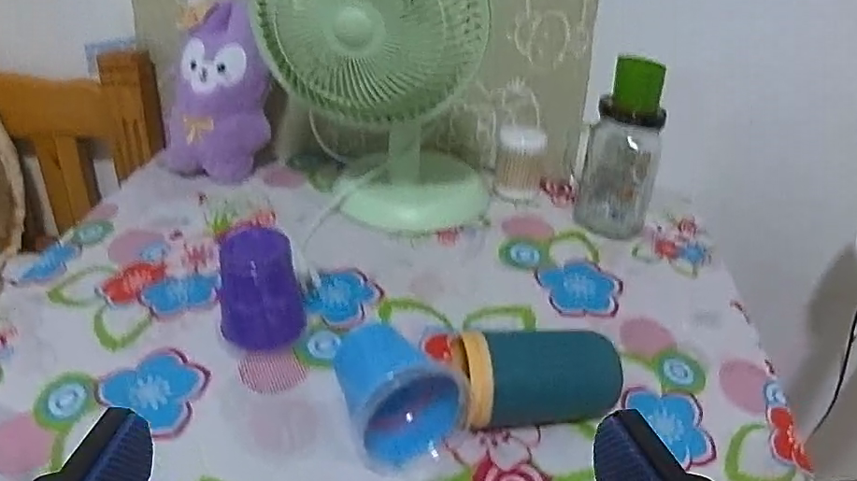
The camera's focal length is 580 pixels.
1. If this photo were flipped horizontally, which side of the purple plush toy would the green desk fan appear on, right or left?
left
2. Suppose the robot's fingers can barely span the purple plush toy. Would they span the purple cup?
yes
3. To push the green desk fan toward the purple plush toy, which side of the green desk fan does my hand go on, left or right, from the camera's view?
right
4. If the camera can't move and both are equally far away, which of the purple plush toy or the purple cup would need a more telephoto setting to fill the picture?
the purple cup
5. Is it false that the purple cup sits left of the photo's centre?
no
6. If a second camera were placed far out along the first camera's view direction, facing back at it, which object would it see as more distant, the purple cup or the purple plush toy?
the purple cup
